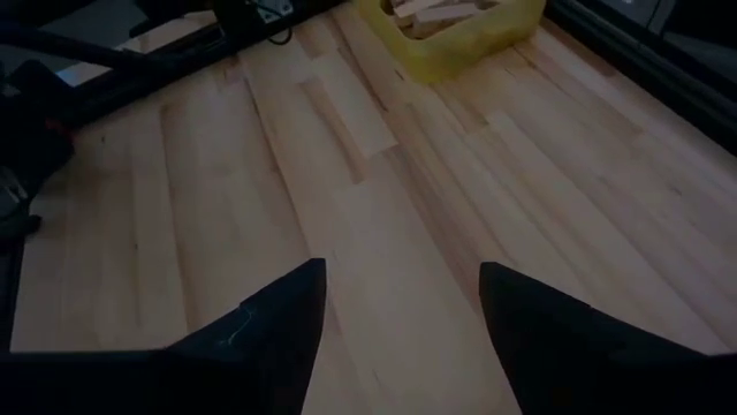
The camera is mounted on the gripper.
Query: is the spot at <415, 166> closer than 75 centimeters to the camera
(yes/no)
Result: yes
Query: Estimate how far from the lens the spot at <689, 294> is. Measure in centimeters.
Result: 28.7
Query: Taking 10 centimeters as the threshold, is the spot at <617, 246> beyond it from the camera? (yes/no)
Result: yes
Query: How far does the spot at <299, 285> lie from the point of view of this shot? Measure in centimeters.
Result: 8.6
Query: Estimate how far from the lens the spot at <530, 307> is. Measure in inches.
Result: 3.1
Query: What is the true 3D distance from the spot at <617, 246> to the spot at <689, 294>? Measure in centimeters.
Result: 5.8
